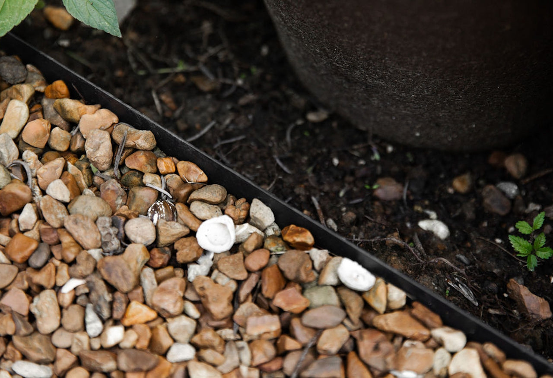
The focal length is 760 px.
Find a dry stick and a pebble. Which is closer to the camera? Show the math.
Dry stick: pixel (119, 155), depth ≈ 43.3 cm
Pebble: pixel (401, 325), depth ≈ 38.1 cm
Compare the depths: 38.1 < 43.3
Closer: pebble
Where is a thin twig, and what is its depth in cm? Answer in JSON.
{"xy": [396, 242], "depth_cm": 45.5}
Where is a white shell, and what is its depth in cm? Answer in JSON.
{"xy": [355, 275], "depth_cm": 39.0}
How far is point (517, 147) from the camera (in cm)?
50.8
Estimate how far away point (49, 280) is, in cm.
39.3
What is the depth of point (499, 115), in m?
0.451
